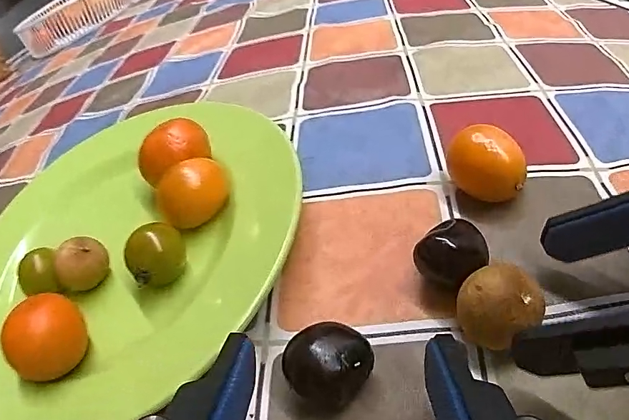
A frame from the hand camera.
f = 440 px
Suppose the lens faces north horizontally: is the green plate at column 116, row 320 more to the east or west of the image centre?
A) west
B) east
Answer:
A
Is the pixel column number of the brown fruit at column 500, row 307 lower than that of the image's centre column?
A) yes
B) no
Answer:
B
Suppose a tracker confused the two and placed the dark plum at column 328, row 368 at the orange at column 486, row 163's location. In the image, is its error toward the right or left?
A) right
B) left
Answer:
A
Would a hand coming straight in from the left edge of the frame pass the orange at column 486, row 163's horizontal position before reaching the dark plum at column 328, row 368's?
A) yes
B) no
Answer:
B
